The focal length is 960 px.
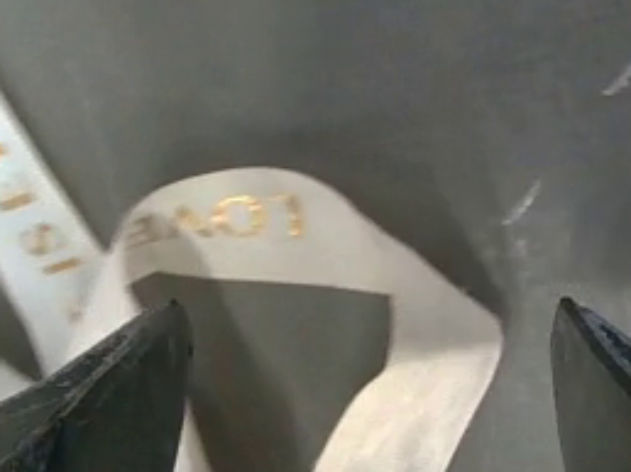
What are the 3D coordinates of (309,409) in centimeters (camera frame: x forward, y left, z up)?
(19.2, 0.1, -3.4)

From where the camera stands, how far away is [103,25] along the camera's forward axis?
0.547ft

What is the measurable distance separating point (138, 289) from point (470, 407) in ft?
0.221

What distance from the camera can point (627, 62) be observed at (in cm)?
13.8

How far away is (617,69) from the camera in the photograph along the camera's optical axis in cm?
13.9

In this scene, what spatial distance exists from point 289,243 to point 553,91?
56mm

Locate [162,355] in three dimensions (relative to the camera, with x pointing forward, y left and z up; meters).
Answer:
(0.131, 0.020, -0.016)

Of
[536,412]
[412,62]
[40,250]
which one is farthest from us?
[40,250]

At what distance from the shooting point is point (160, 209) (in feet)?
0.592

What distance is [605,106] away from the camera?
14.2cm

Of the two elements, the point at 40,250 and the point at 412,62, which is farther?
the point at 40,250

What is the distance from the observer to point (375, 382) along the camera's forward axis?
0.176 m

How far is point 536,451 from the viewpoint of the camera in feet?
0.581

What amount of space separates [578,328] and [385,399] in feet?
0.171

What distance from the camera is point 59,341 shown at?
0.675ft

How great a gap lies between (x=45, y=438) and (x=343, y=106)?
8.2 centimetres

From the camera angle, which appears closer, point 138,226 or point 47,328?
point 138,226

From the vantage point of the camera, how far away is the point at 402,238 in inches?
6.52

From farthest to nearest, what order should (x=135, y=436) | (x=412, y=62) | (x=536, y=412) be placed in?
(x=536, y=412)
(x=412, y=62)
(x=135, y=436)

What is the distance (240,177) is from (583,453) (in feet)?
0.254

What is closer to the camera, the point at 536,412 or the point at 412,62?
the point at 412,62

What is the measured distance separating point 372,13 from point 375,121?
18mm

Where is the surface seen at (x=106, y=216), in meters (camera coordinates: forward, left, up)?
(0.186, 0.040, 0.004)
